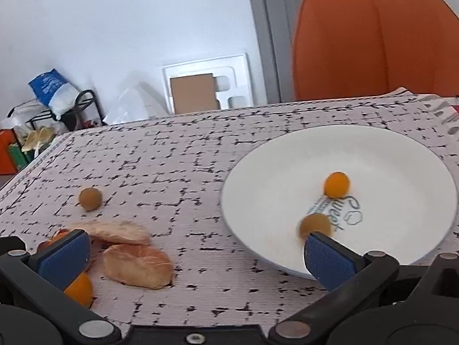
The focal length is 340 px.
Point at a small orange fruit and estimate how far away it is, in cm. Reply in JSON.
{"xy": [337, 183], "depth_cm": 28.4}
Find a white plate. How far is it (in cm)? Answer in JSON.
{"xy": [409, 165], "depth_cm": 26.9}
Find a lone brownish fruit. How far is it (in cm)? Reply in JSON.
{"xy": [90, 197], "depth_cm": 36.1}
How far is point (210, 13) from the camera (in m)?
1.604
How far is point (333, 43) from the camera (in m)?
0.652
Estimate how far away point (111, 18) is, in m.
1.734
